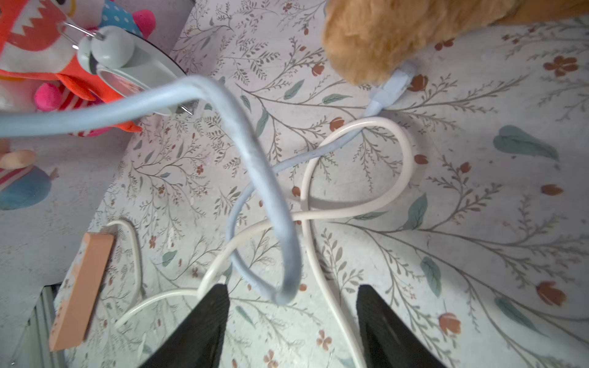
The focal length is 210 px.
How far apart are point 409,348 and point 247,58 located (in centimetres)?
34.7

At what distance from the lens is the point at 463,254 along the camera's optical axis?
13.7 cm

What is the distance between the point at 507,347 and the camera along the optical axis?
118 mm

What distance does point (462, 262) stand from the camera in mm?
136

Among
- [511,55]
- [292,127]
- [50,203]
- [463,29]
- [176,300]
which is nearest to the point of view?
[463,29]

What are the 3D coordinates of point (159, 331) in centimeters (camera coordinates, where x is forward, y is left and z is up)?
(25.7, 16.6, -17.7)

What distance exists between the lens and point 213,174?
0.28m

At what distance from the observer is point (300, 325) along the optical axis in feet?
0.58

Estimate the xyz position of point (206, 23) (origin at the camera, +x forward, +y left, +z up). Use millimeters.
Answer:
(408, 169, 290)

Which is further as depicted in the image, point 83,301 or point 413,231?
point 83,301

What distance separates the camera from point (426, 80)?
0.579 ft

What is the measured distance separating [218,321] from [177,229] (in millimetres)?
243

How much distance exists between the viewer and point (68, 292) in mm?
328

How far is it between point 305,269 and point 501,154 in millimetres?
167

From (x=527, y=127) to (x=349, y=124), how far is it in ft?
0.39

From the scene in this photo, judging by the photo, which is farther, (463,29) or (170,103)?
(463,29)

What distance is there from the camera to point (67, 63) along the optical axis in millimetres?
289

